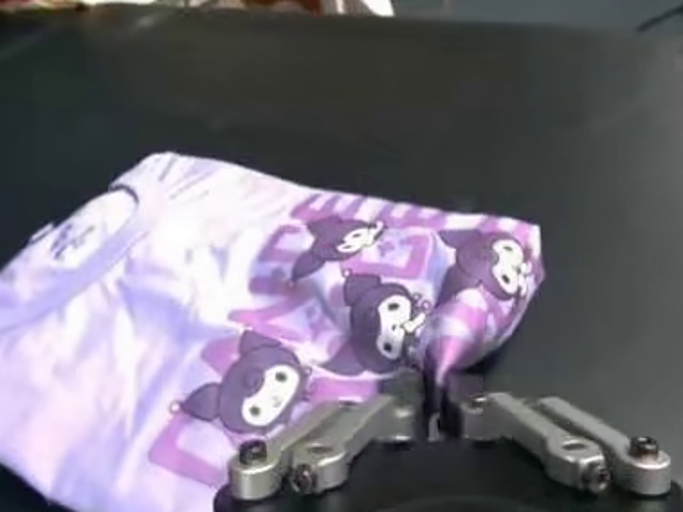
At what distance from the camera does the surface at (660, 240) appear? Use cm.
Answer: The camera is 25.3cm from the surface at (660, 240).
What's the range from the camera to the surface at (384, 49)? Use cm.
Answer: 51.4cm, roughly.
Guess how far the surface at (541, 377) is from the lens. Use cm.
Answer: 24.8cm from the camera.
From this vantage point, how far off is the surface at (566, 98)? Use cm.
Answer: It's about 35.5cm away.
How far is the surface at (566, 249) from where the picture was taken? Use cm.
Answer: 27.3cm.
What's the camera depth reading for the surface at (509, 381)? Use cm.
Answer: Maybe 25.6cm.
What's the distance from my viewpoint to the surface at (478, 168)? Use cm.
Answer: Its depth is about 34.5cm.
